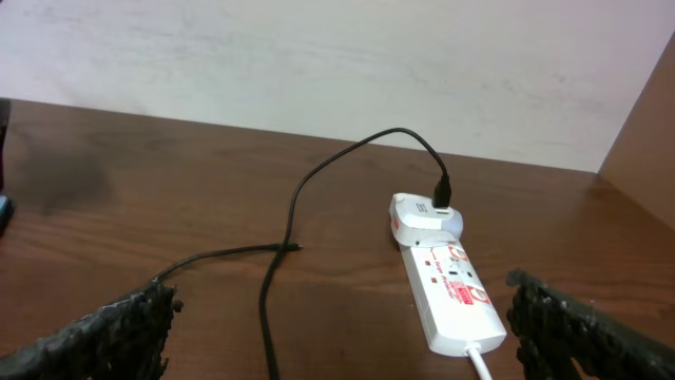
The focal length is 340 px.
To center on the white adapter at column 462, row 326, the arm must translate right.
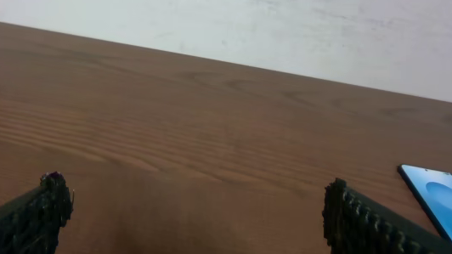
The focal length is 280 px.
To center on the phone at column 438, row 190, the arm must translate right.
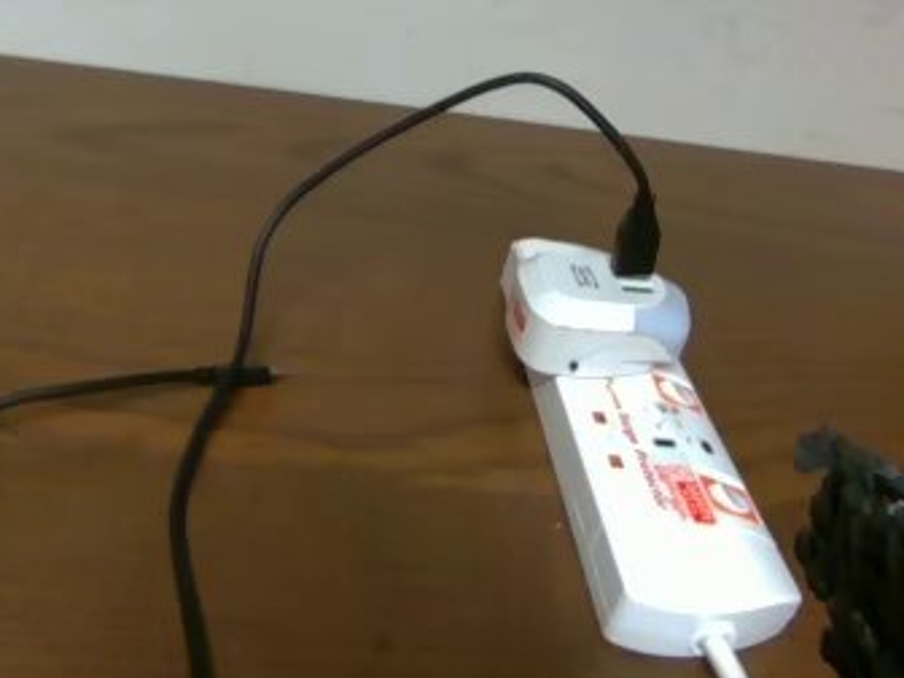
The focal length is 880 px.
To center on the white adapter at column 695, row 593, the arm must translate right.
